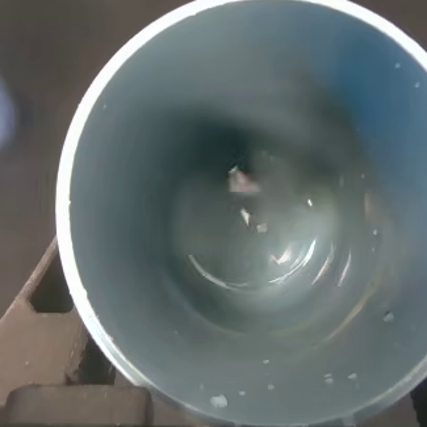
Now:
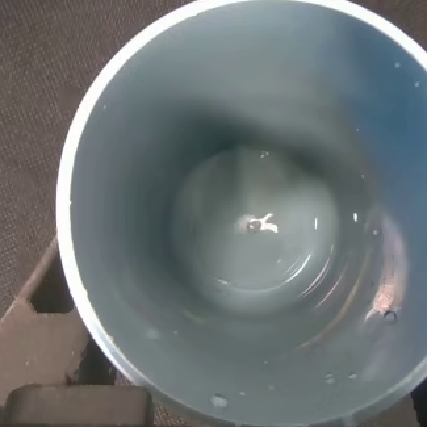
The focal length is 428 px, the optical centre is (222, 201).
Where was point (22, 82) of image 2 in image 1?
hidden
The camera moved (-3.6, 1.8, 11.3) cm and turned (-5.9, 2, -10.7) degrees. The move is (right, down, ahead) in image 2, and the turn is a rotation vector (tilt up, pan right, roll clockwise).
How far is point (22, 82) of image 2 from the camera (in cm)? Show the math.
Match in image 1: hidden, so can't triangulate
Depth: about 16.2 cm
